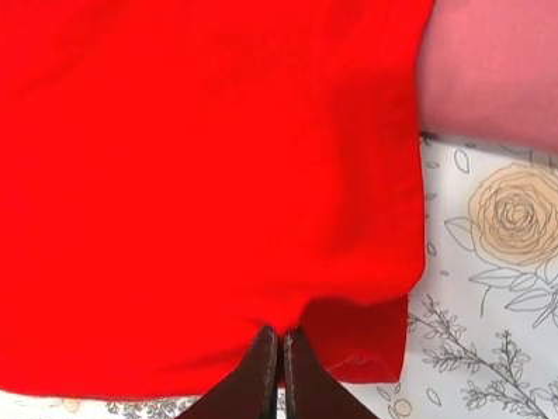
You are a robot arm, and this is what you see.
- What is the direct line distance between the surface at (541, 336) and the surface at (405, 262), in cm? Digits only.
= 6.0
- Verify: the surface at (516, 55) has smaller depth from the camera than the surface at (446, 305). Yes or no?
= Yes
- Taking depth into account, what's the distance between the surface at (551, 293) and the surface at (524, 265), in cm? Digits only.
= 1.4
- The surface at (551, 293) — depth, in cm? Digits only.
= 20.7
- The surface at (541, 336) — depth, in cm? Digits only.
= 20.7
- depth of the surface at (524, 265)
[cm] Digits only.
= 21.1
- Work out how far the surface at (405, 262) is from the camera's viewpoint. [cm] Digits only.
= 21.3
